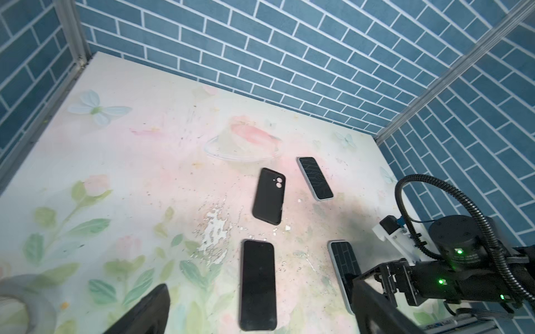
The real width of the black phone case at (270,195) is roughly 7.6 cm.
